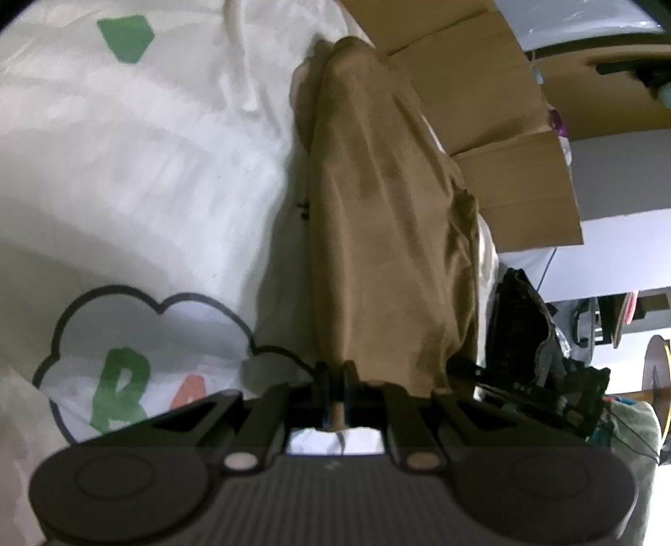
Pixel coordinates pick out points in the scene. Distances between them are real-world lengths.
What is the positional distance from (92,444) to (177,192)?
0.380 ft

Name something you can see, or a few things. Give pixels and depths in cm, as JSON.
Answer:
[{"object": "single white sheet", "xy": [146, 167], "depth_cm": 11.6}]

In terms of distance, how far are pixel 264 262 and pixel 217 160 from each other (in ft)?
0.203

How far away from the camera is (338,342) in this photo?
0.155 meters

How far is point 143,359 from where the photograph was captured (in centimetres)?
11.0

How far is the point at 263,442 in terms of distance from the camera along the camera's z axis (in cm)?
6.5

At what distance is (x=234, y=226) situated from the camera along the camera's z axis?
0.496ft

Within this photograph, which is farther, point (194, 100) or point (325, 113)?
point (325, 113)

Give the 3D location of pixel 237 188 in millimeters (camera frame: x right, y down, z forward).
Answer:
(-53, -58, 154)

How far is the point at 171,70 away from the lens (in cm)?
12.2

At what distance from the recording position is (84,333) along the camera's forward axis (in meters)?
0.091

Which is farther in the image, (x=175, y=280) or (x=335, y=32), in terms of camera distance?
(x=335, y=32)

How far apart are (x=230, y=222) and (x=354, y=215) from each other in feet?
0.244

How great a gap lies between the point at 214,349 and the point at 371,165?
150 mm

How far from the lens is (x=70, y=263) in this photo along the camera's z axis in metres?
0.089

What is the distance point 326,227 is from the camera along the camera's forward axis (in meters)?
0.163

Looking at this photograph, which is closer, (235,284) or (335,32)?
(235,284)

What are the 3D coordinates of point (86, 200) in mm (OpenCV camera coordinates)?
(-105, -40, 94)
